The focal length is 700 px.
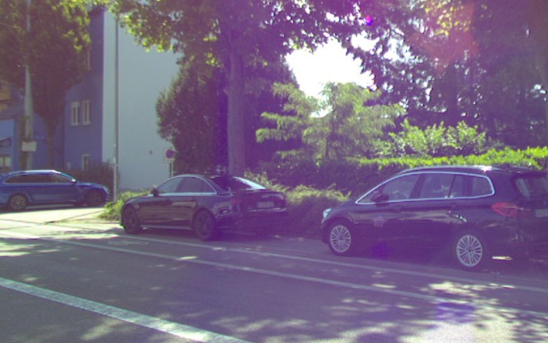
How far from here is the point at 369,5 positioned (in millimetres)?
18888

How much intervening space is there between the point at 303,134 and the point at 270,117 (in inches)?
58.3

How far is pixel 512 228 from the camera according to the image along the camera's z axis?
9.96 metres

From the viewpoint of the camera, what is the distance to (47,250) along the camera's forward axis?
45.1ft

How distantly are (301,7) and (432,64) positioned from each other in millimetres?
13453

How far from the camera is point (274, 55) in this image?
19.9 meters

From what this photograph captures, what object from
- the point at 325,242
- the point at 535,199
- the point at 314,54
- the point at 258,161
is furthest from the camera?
the point at 258,161

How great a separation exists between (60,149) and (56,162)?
721 millimetres

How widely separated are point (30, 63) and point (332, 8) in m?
18.5

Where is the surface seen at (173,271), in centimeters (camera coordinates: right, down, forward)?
(-142, 141, 1053)

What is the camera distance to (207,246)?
15452mm

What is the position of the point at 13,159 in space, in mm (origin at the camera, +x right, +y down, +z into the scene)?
(-13049, -647, 37672)

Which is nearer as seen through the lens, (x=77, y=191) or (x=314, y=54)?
(x=314, y=54)

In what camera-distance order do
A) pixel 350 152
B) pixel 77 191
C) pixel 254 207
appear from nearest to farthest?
pixel 254 207 < pixel 350 152 < pixel 77 191

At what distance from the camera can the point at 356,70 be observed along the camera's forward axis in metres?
36.5

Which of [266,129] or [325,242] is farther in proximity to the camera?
[266,129]

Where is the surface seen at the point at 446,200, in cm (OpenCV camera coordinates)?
(276, 46, 1092)

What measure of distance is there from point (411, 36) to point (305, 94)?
36.1 ft

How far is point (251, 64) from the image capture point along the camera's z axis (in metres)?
22.4

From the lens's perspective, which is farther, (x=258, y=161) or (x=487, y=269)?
(x=258, y=161)

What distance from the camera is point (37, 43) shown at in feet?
106

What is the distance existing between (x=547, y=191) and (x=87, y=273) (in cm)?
709

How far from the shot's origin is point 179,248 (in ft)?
48.1
